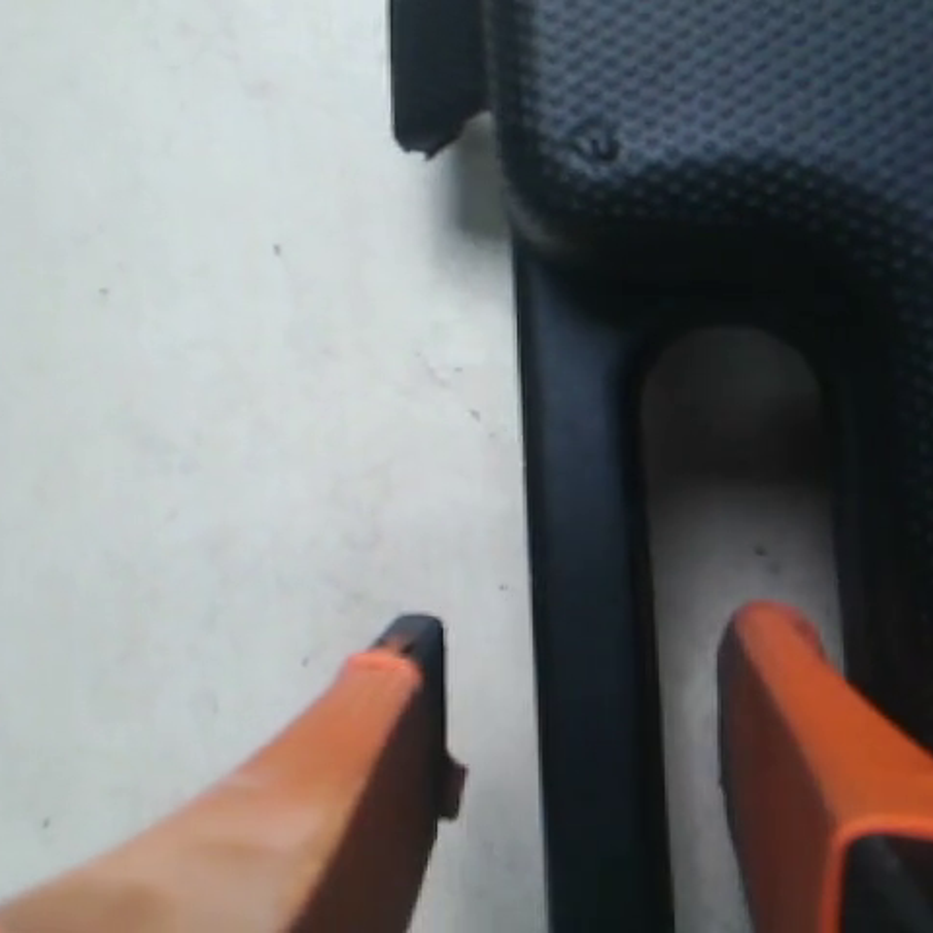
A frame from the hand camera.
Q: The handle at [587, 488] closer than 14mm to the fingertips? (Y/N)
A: N
